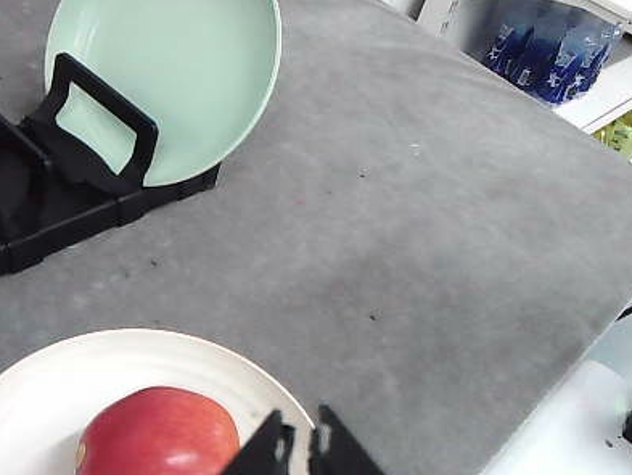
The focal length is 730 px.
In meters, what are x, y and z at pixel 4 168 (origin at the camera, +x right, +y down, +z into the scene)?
(-0.230, -0.051, 0.536)

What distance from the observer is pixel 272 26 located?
20.61 inches

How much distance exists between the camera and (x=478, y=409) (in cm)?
51.3

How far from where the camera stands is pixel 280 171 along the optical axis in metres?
0.66

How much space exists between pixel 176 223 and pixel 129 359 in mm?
153

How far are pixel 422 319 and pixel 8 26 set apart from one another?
1.553 ft

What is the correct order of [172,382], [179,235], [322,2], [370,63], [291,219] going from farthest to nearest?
[322,2], [370,63], [291,219], [179,235], [172,382]

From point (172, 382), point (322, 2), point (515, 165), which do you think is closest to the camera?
point (172, 382)

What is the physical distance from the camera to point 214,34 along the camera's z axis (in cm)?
55.9

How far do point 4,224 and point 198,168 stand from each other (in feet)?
0.45

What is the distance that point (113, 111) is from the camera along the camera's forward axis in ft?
1.74

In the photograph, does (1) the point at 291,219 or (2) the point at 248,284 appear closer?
(2) the point at 248,284

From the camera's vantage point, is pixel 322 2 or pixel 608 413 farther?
pixel 322 2

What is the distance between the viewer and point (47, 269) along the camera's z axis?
19.10 inches

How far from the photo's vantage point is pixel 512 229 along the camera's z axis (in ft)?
2.32

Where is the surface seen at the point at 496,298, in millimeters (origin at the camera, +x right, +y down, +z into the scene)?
(151, 51, 616)

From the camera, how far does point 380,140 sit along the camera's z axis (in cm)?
75.4

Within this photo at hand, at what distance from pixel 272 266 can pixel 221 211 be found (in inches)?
2.70

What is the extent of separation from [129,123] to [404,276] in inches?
9.76

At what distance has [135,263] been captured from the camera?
0.52 m

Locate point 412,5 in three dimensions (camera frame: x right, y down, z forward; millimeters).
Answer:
(225, -541, 1730)

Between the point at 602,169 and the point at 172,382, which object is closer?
the point at 172,382

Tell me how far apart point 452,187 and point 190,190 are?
0.909 feet
